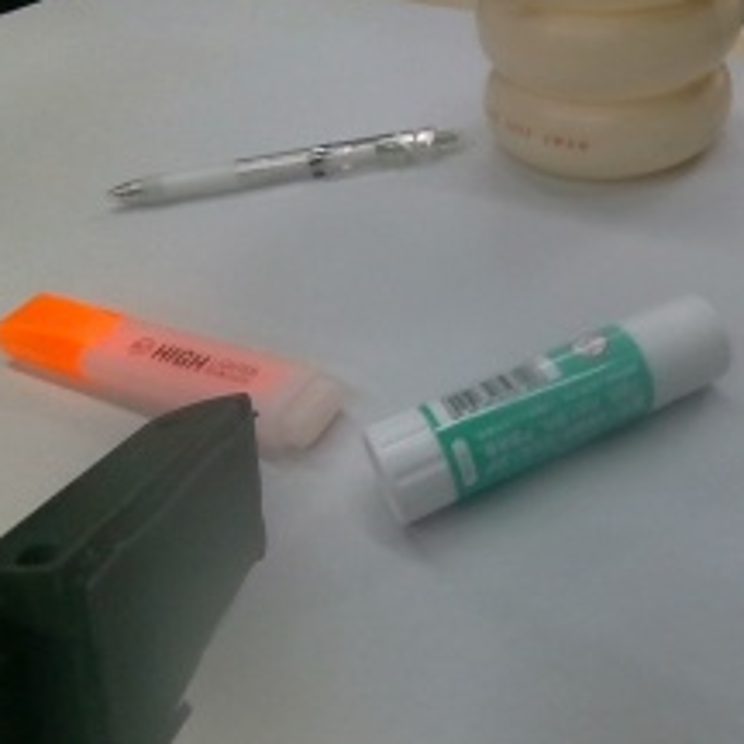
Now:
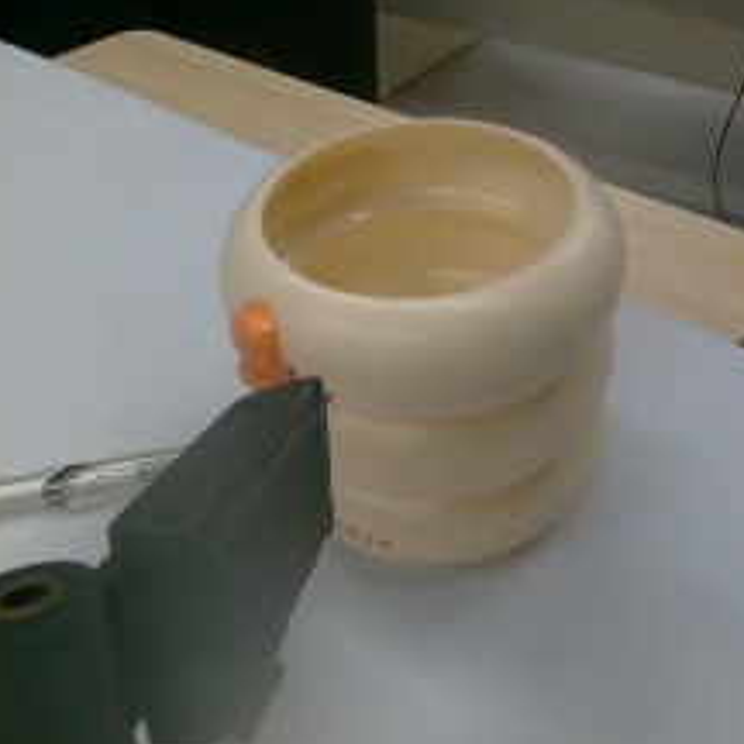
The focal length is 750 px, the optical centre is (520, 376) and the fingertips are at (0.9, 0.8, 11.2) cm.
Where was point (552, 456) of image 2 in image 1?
[706, 70]
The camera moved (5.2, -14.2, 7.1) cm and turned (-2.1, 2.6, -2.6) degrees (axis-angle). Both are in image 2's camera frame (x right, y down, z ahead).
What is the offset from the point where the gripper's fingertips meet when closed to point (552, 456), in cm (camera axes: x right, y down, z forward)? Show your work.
In image 1: (706, 70)
Lens distortion: small
Corrected for the turn = (706, 70) rotated by (2.1, -2.6, 2.6) degrees = (687, 49)
Disparity in y = 49 - 456 = -407 px
Pixels from centre = 49 - 376 = -327 px
Depth = (focal length · move down - pixels from centre · move ahead) / disparity = (750 · (-14.2) - (-327) · 7.1) / (-407) = (-10650 - (-2321.7)) / (-407) = -8328.3 / (-407) = 20.5 cm
Right of the camera = (x - centre x) · depth / focal length = (552 - 520) · 20.5 / 750 = 0.9 cm
Down from the camera = (y - centre y) · depth / focal length = (456 - 376) · 20.5 / 750 = 2.2 cm
From the fingertips = (right, down, depth) - fingertips = (0.9, 2.2, 20.5) - (0.9, 0.8, 11.2) = (0.0, 1.4, 9.3) cm
Between the fingers? no
